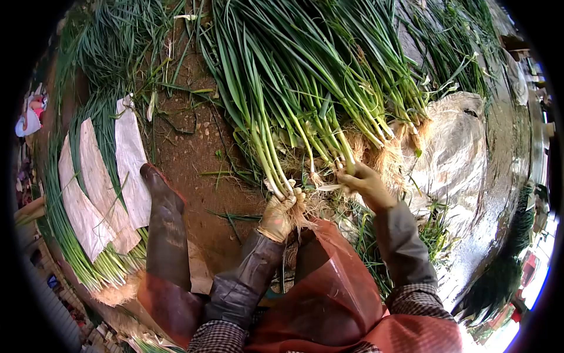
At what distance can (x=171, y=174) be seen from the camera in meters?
0.549

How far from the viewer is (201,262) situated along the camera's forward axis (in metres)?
0.610

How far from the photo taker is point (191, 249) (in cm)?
59.8

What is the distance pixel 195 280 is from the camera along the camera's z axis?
23.87 inches

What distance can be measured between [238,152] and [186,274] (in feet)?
1.268

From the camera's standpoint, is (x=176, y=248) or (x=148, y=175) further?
(x=148, y=175)

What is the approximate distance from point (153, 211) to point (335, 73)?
0.659m

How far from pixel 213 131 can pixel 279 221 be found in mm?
345

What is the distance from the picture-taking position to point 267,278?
34.8cm

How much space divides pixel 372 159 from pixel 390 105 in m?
0.209

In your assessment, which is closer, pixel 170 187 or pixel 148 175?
pixel 148 175

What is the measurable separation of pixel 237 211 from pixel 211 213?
0.333 feet

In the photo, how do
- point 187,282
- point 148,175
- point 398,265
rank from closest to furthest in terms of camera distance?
point 398,265
point 187,282
point 148,175

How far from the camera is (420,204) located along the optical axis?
57.0 cm

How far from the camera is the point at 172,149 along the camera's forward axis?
0.529 meters

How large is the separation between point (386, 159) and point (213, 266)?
0.755 metres

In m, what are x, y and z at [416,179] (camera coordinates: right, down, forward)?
(0.483, 0.007, 0.548)

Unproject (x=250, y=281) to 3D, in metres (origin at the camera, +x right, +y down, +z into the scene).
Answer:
(-0.075, 0.210, 0.319)

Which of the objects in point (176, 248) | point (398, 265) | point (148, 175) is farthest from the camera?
point (148, 175)

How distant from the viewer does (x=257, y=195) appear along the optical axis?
56.8 cm

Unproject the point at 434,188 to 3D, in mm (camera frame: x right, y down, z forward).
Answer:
(616, 46, 569)

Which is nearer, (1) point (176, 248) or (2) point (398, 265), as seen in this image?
(2) point (398, 265)

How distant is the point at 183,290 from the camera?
304mm
